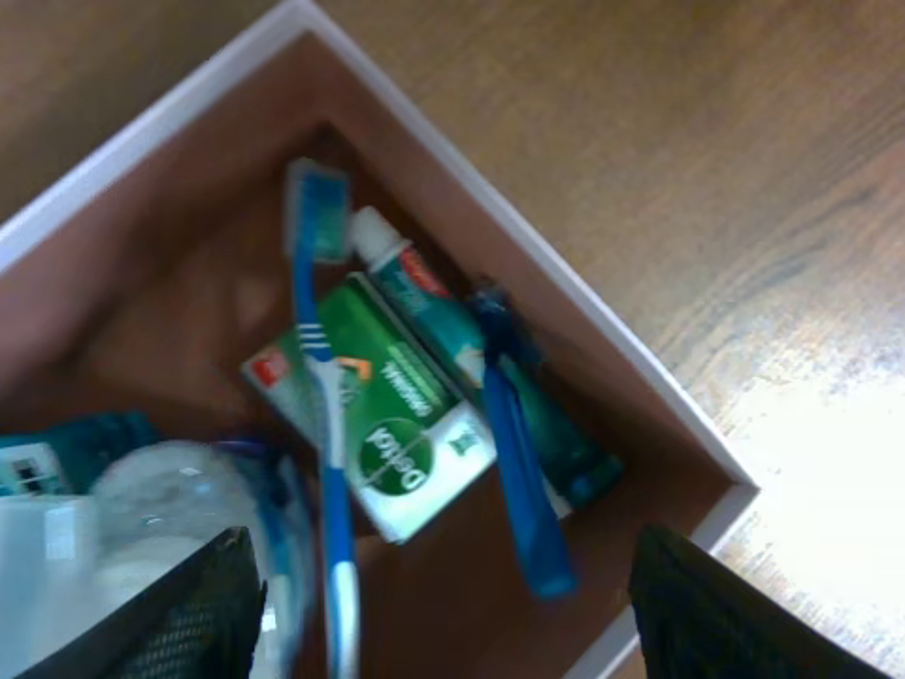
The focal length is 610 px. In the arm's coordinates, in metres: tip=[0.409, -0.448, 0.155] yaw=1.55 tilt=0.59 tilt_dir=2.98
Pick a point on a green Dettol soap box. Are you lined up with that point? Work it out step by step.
Green Dettol soap box: pixel (419, 440)
Where the gripper would land: (416, 480)
Gap right in the picture ≈ 0.002 m
Gap up in the picture ≈ 0.014 m
Picture right, in the arm's axes = (cos(yaw), sin(yaw)) = (cos(1.55), sin(1.55)) = (0.021, 1.000)
Picture up, in the arm's axes = (-sin(yaw), cos(yaw)) = (-1.000, 0.021)
Move = gap right × picture right + gap up × picture up = 0.002 × (0.021, 1.000) + 0.014 × (-1.000, 0.021) = (-0.014, 0.002) m
Target = tip + move = (0.409, -0.448) + (-0.014, 0.002) = (0.395, -0.446) m
Distance to move = √((-0.014)² + 0.002²) = 0.014 m
Lined up (within 0.02 m)? 0.014 < 0.02, so yes
